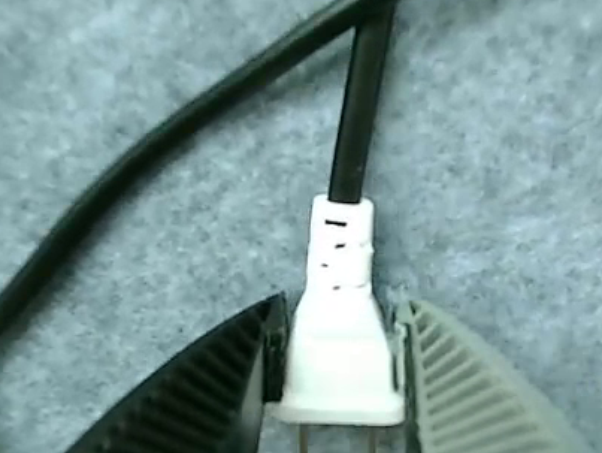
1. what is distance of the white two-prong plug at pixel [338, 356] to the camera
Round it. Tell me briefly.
The z-distance from the camera to the white two-prong plug at pixel [338, 356] is 11 cm.
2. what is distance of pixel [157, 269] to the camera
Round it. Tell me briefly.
The z-distance from the camera to pixel [157, 269] is 12 cm.
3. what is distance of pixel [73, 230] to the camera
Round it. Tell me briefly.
The z-distance from the camera to pixel [73, 230] is 11 cm.
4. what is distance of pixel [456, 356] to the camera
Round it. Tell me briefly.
The z-distance from the camera to pixel [456, 356] is 10 cm.
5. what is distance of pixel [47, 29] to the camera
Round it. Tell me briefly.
The z-distance from the camera to pixel [47, 29] is 10 cm.
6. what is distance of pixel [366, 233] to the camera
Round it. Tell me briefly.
The z-distance from the camera to pixel [366, 233] is 11 cm.
